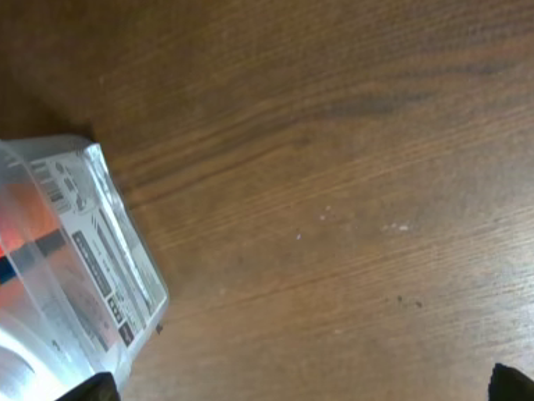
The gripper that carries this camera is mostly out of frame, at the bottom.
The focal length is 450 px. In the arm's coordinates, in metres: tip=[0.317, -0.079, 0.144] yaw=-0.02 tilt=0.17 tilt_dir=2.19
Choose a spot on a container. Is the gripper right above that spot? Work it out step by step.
Container: at (60, 329)
Going straight down, the gripper lands at: (317, 213)
Offset right in the picture ≈ -0.092 m
Offset up in the picture ≈ -0.024 m
Picture right, in the arm's axes = (cos(yaw), sin(yaw)) = (cos(-0.02), sin(-0.02)) = (1.000, -0.020)
Picture up, in the arm's axes = (-sin(yaw), cos(yaw)) = (0.020, 1.000)
Move = offset right * picture right + offset up * picture up = -0.092 * (1.000, -0.020) + (-0.024) * (0.020, 1.000) = (-0.092, -0.022) m
Goal = tip + move = (0.317, -0.079) + (-0.092, -0.022) = (0.225, -0.101) m
Length of the move = sqrt((-0.092)^2 + (-0.022)^2) = 0.095 m
Lined up (within 0.02 m)? 0.095 >= 0.02, so no
